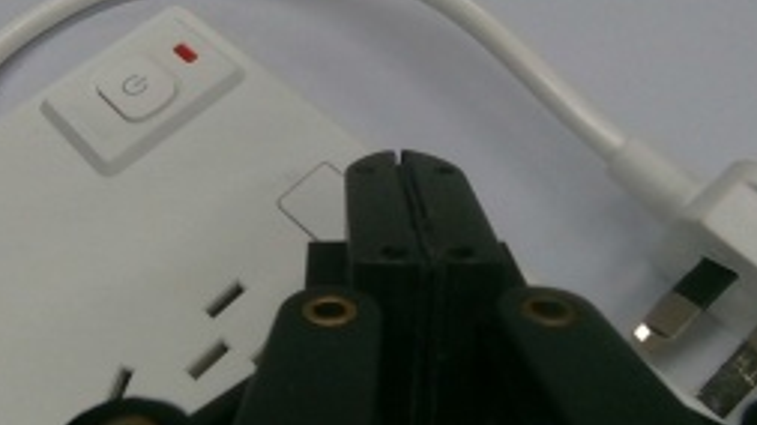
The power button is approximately 0.6 inches in width.
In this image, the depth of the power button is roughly 5.6 inches.
